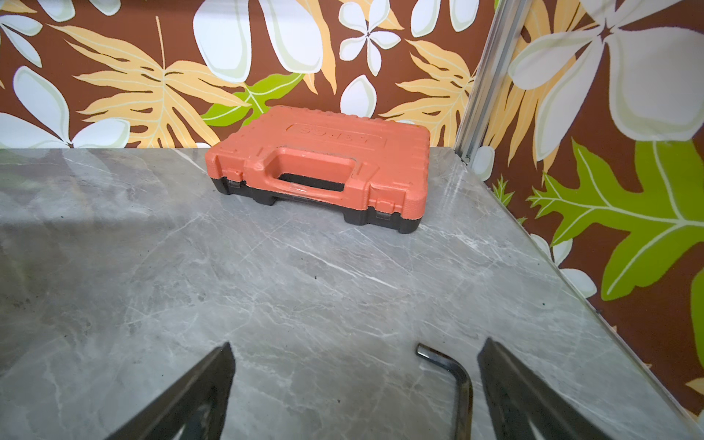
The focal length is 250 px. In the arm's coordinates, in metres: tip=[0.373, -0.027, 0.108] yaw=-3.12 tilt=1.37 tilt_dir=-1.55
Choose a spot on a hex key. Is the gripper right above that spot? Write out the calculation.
Hex key: pixel (458, 377)
Spot straight below the gripper: (344, 436)
Offset right in the picture ≈ 0.083 m
Offset up in the picture ≈ 0.033 m
Picture right, in the arm's axes = (cos(yaw), sin(yaw)) = (cos(-3.12), sin(-3.12)) = (-1.000, -0.022)
Picture up, in the arm's axes = (-sin(yaw), cos(yaw)) = (0.022, -1.000)
Move = offset right · picture right + offset up · picture up = 0.083 · (-1.000, -0.022) + 0.033 · (0.022, -1.000) = (-0.082, -0.035) m
New position = tip + move = (0.373, -0.027) + (-0.082, -0.035) = (0.291, -0.062) m
Length of the move = √((-0.082)² + (-0.035)²) = 0.089 m
Lined up (within 0.02 m)? 0.089 ≥ 0.02, so no
